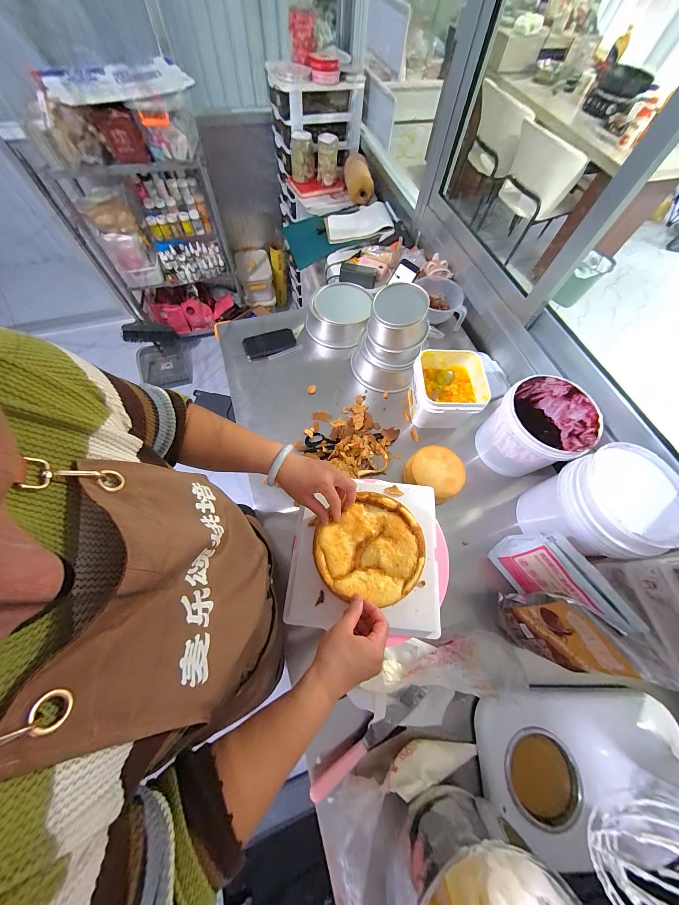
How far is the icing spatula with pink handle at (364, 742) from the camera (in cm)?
50.5
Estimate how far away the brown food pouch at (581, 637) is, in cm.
50.7
